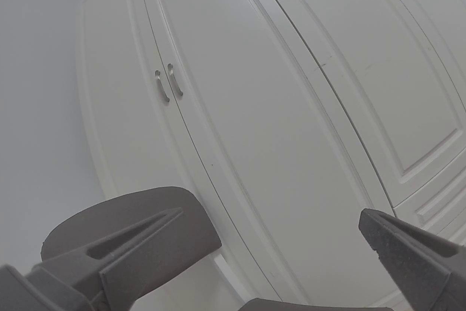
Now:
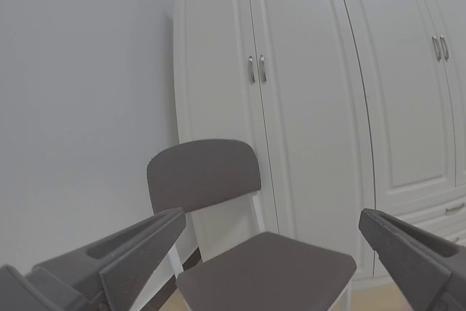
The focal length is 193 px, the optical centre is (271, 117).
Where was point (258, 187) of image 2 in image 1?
[217, 244]
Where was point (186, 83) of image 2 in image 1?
[98, 131]
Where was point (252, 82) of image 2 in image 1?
[166, 102]
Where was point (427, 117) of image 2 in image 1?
[408, 65]
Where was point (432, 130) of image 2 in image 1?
[421, 79]
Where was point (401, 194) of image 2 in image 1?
[418, 175]
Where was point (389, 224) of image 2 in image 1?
on the gripper
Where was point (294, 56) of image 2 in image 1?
[210, 50]
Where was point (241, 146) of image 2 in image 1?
[170, 192]
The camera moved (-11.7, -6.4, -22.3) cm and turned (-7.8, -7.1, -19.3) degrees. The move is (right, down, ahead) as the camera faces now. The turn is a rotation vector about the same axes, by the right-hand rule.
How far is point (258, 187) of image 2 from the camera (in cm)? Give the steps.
Match in image 1: (217, 244)
Lens distortion: too large to triangulate
Estimated depth ≈ 68.8 cm
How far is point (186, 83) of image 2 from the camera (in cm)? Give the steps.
Match in image 1: (98, 131)
Lens distortion: too large to triangulate
Estimated depth ≈ 80.6 cm
